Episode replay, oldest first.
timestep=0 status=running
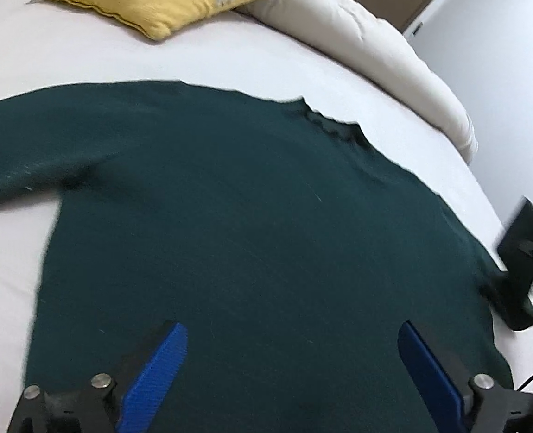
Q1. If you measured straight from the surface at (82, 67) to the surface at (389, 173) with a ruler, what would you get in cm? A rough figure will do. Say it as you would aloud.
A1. Forty centimetres

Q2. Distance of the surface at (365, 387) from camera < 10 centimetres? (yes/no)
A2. No

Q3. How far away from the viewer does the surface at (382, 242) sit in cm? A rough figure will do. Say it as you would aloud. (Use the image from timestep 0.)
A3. Twenty-five centimetres

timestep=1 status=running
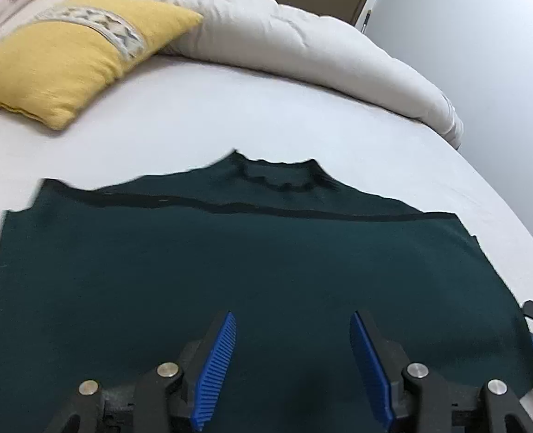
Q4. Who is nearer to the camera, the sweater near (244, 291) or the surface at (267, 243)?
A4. The sweater near (244, 291)

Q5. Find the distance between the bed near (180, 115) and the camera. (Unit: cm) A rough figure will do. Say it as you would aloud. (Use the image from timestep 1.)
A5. Thirty-five centimetres

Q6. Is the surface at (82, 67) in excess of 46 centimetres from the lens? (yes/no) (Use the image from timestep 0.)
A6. No

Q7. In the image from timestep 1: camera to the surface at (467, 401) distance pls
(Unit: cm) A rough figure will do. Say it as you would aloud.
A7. Five centimetres

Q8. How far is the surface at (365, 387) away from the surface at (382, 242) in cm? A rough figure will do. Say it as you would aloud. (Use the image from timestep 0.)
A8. Fourteen centimetres

